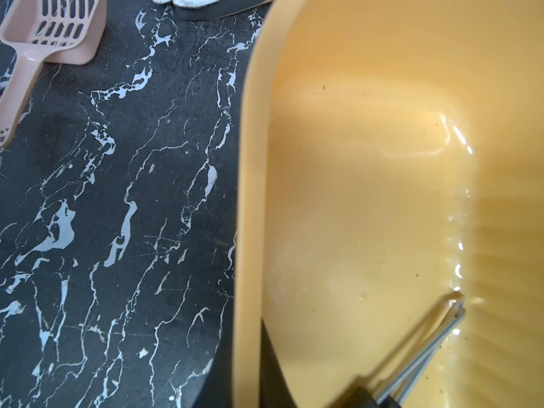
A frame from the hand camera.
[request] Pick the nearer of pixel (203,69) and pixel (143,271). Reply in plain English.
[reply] Comparing pixel (203,69) and pixel (143,271), the smaller distance from the camera belongs to pixel (143,271).
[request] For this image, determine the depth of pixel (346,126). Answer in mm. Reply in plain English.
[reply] Pixel (346,126) sits 125 millimeters from the camera.
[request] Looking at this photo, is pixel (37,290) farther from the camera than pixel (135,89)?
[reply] no
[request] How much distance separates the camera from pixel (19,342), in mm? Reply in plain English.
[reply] The range from the camera to pixel (19,342) is 150 millimeters.
